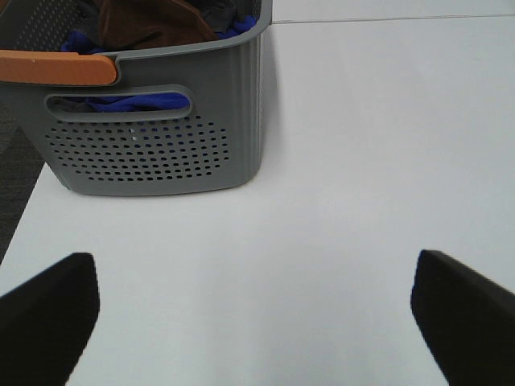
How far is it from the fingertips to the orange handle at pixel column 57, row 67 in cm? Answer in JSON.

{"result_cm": 24.8}

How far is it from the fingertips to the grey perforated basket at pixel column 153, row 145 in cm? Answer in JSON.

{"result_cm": 28.2}

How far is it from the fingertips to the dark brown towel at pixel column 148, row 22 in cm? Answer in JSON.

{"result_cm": 44.2}

